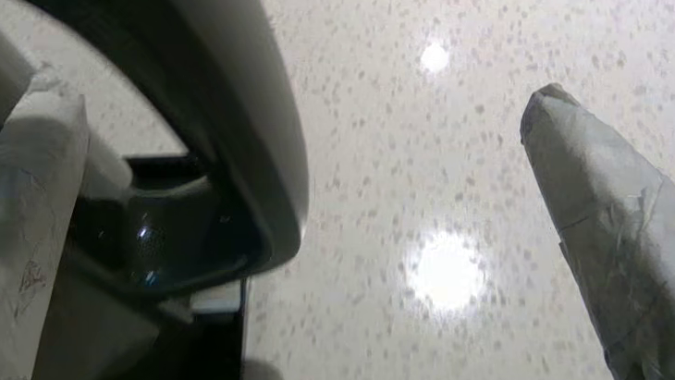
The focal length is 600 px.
- Does the gap between the lens and point <244, 330> exceed 110mm? Answer yes or no.
- yes
- Depth difference? point <405, 137> vs. point <374, 347>. Measure in millimetres. Tell me briefly.
- About 39mm.
- i need the depth for point <518, 331>
Measure in millimetres. Tell me briefly.
- Estimated at 252mm.
- Please compute the straight-line distance between point <374, 347> and point <244, 330>. Measure in millimetres. Answer in a sentence.
- That's roughly 54mm.
- How far does point <84, 66> lie from the point of view of this shot? Measure in millimetres. Tell me briefly.
- Maybe 319mm.
